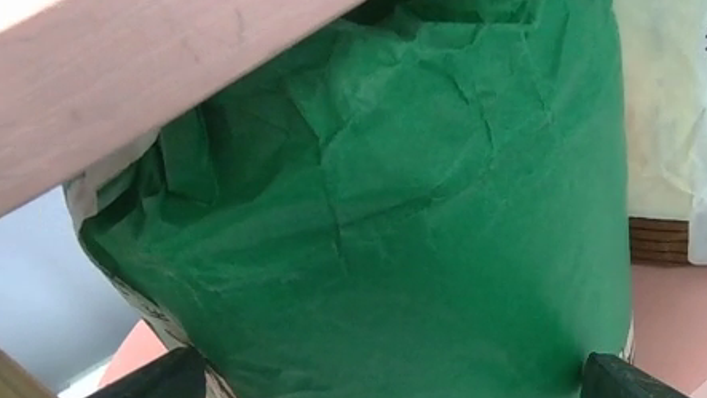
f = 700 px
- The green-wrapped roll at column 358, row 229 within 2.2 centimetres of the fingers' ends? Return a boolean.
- False
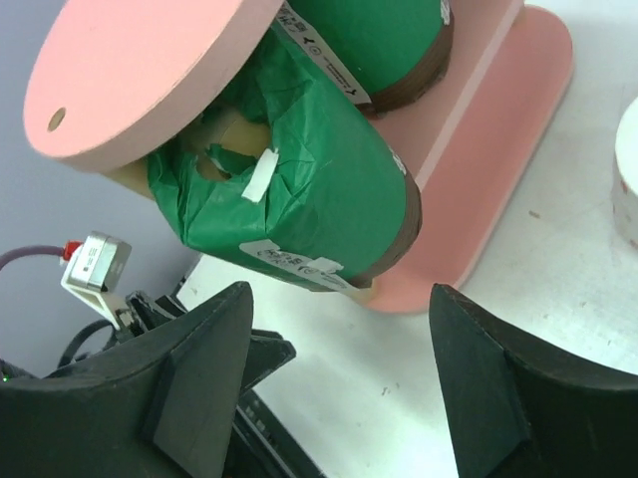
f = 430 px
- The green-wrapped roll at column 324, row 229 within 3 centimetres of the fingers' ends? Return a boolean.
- False
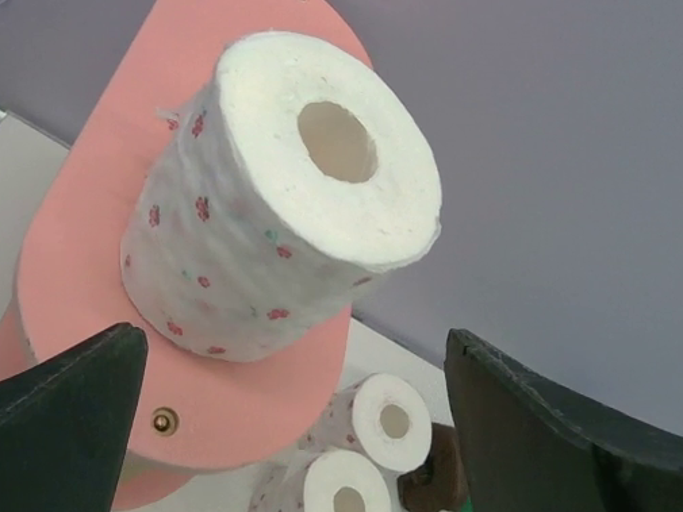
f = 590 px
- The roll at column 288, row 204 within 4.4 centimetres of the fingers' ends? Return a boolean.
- False
